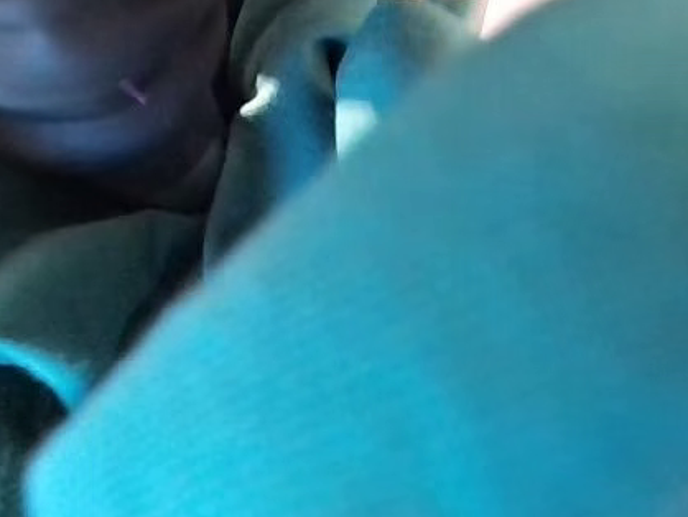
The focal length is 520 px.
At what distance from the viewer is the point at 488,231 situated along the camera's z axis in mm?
71

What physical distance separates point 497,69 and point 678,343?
4.2 centimetres

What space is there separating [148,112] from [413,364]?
4.5 centimetres

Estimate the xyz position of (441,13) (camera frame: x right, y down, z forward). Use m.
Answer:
(0.015, -0.038, 0.082)

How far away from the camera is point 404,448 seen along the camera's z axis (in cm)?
5.8

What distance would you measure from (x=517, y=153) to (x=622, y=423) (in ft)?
0.121

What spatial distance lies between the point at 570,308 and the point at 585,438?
1.7cm

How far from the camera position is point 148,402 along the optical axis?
5.9cm

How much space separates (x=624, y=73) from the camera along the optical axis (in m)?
0.066

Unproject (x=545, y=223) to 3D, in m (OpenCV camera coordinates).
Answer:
(0.025, -0.004, 0.066)

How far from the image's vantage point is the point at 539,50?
68 millimetres

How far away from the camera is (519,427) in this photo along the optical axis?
6.9 cm

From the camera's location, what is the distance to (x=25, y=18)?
0.165 ft

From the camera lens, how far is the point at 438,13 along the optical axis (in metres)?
0.082

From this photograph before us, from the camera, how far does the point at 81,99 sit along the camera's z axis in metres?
0.058

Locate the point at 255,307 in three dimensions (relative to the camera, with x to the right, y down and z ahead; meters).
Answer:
(-0.010, 0.006, 0.059)

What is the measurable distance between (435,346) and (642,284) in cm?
2.7
